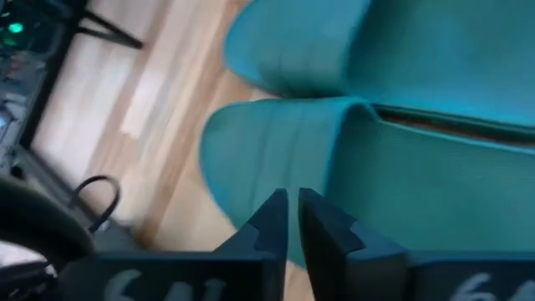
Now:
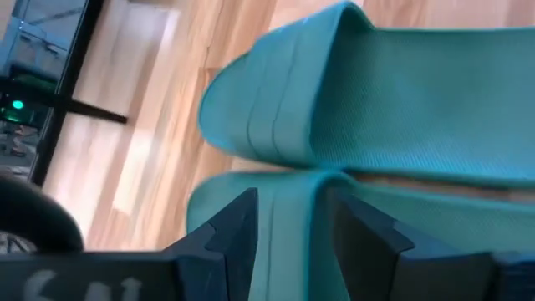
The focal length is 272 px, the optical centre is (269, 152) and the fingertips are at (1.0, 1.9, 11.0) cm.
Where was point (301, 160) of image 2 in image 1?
[332, 87]
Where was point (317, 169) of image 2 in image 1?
[346, 96]
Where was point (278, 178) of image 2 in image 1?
[305, 103]
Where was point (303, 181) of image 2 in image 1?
[331, 106]
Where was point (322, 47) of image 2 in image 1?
out of view
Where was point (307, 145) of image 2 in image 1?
[341, 73]
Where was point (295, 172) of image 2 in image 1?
[323, 99]
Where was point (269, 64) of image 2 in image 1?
out of view
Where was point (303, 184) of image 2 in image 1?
[331, 108]
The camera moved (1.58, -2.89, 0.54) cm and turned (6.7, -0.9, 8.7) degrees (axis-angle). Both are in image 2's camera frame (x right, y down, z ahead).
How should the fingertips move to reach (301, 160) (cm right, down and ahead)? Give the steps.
Same point in image 1: (332, 87)
Lens distortion: small
Corrected for the turn = (332, 87) rotated by (-6.7, 0.9, -8.7) degrees = (327, 111)
Disparity in y = 111 - 160 = -49 px
Pixels from centre = 111 - 152 = -41 px
Depth = (focal length * move down - pixels from centre * move ahead) / disparity = (272 * (-2.89) - (-41) * 0.54) / (-49) = (-786.08 - (-22.14)) / (-49) = -763.94 / (-49) = 15.6 cm
Right of the camera = (x - centre x) * depth / focal length = (301 - 269) * 15.6 / 272 = 1.8 cm
Down from the camera = (y - centre y) * depth / focal length = (160 - 152) * 15.6 / 272 = 0.5 cm
From the fingertips = (right, down, depth) - fingertips = (1.8, 0.5, 15.6) - (1.0, 1.9, 11.0) = (0.8, -1.4, 4.6) cm
Is that point where the fingertips would close? no
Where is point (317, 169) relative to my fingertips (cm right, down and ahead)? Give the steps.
Same point in image 1: (346, 96)
Lens distortion: small
Corrected for the turn = (346, 96) rotated by (-6.7, 0.9, -8.7) degrees = (342, 117)
Disparity in y = 117 - 169 = -52 px
Pixels from centre = 117 - 152 = -35 px
Depth = (focal length * move down - pixels from centre * move ahead) / disparity = (272 * (-2.89) - (-35) * 0.54) / (-52) = (-786.08 - (-18.9)) / (-52) = -767.18 / (-52) = 14.8 cm
Right of the camera = (x - centre x) * depth / focal length = (317 - 269) * 14.8 / 272 = 2.6 cm
Down from the camera = (y - centre y) * depth / focal length = (169 - 152) * 14.8 / 272 = 0.9 cm
From the fingertips = (right, down, depth) - fingertips = (2.6, 0.9, 14.8) - (1.0, 1.9, 11.0) = (1.6, -1.0, 3.8) cm
Is that point where the fingertips would close? no
